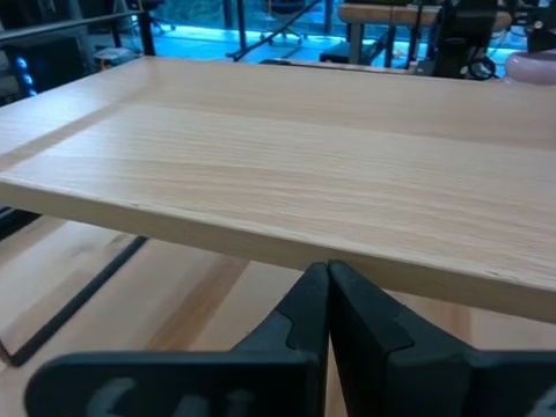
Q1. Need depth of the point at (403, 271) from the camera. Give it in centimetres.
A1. 10.8 cm

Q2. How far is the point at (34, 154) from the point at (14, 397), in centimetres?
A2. 16.6 cm

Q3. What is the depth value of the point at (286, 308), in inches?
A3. 2.9 in

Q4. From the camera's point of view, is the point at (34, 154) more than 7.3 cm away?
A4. yes

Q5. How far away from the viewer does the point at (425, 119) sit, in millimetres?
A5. 206 mm

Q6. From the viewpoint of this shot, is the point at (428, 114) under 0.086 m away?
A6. no

